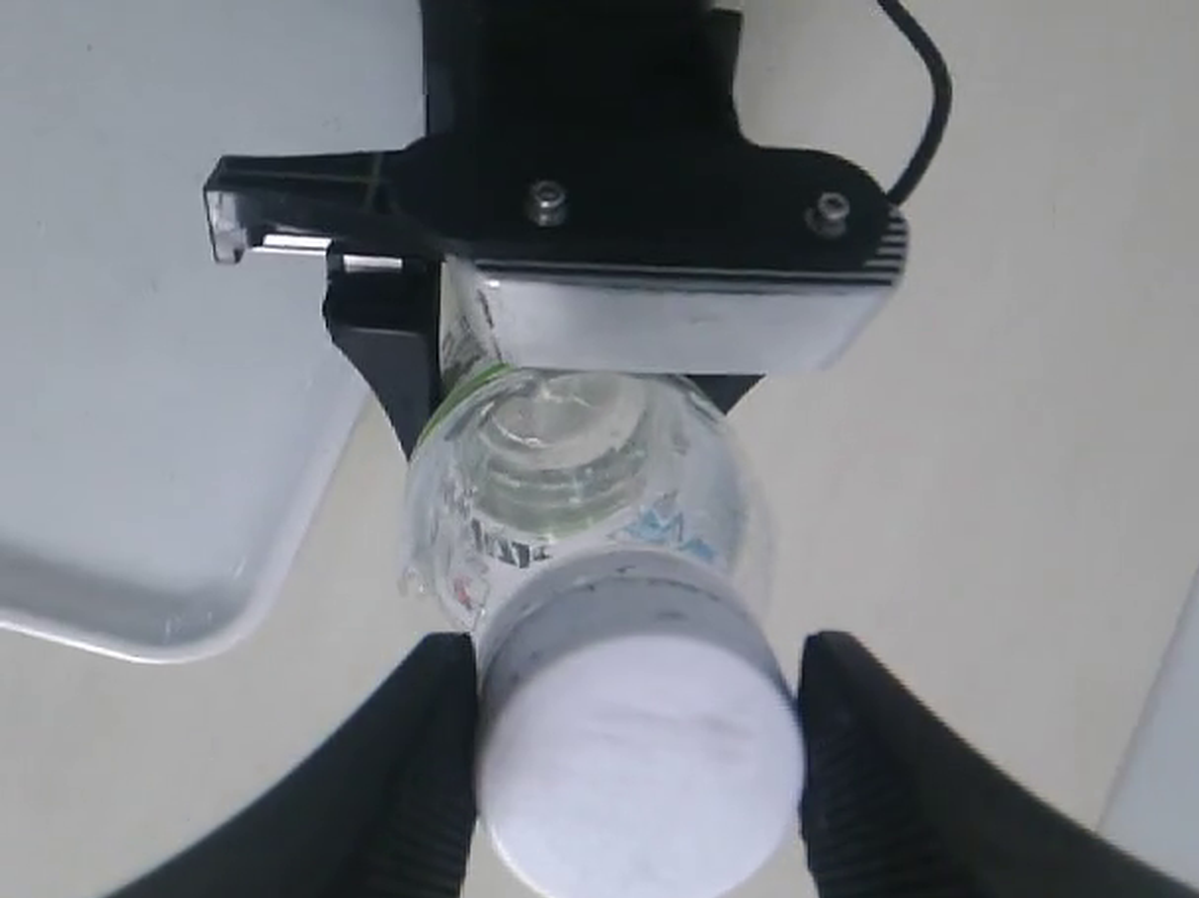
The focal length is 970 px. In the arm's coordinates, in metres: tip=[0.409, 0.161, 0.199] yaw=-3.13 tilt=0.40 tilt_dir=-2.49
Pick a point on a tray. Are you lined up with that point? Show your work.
Tray: pixel (182, 403)
Where the gripper would land: (409, 455)
Error right in the image: about -0.069 m
Error up in the image: about 0.018 m
Image right, in the arm's axes = (cos(yaw), sin(yaw)) = (cos(-3.13), sin(-3.13)) = (-1.000, -0.012)
Image up, in the arm's axes = (-sin(yaw), cos(yaw)) = (0.012, -1.000)
Move = error right * image right + error up * image up = -0.069 * (-1.000, -0.012) + 0.018 * (0.012, -1.000) = (0.069, -0.017) m
Target = tip + move = (0.409, 0.161) + (0.069, -0.017) = (0.478, 0.144) m
Length of the move = sqrt(0.069^2 + (-0.017)^2) = 0.071 m
Lined up (within 0.02 m)? 0.071 >= 0.02, so no
